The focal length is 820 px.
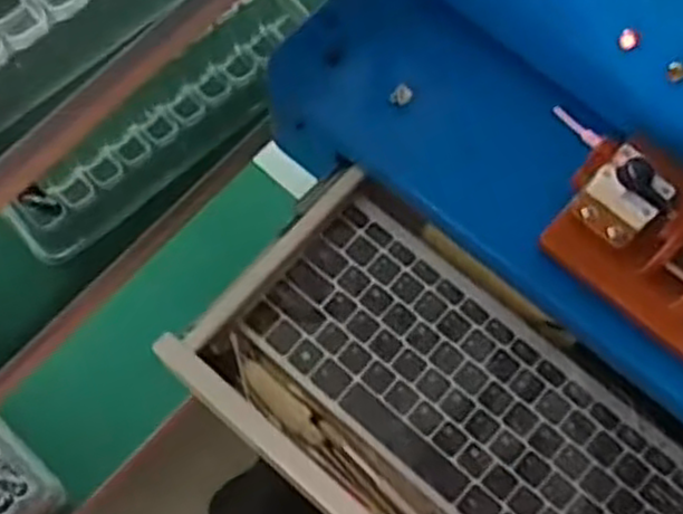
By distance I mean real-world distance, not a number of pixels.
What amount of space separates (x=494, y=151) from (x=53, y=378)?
583mm

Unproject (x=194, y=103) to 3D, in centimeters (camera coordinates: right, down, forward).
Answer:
(-10.2, -10.6, 57.6)

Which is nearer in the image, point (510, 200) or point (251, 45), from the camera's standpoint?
point (510, 200)

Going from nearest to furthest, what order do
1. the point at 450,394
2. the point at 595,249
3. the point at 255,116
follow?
the point at 595,249 < the point at 450,394 < the point at 255,116

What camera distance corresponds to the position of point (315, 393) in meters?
0.504

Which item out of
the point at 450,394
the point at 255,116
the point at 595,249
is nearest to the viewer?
the point at 595,249

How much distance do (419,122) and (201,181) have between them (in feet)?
0.546

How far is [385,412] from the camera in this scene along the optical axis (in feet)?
1.636

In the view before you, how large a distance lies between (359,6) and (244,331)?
0.698 feet

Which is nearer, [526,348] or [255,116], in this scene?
[526,348]

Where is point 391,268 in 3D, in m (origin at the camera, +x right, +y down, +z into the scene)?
(0.031, 0.008, 0.524)

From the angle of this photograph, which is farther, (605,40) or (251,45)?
(251,45)

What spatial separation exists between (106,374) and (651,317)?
2.015 ft

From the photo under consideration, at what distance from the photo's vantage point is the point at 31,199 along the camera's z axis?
1.768 feet

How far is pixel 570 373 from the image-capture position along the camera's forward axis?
0.497m

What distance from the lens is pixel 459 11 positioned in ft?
1.652

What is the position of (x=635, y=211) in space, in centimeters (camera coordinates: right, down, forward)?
(15.2, -2.3, 44.4)

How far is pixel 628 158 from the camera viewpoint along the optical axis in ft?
1.449

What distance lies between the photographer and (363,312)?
20.36 inches

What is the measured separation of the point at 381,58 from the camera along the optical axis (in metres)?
0.523

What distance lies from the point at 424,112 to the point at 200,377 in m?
0.212

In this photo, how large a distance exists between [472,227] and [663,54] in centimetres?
13.1

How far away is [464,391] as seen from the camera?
0.499m
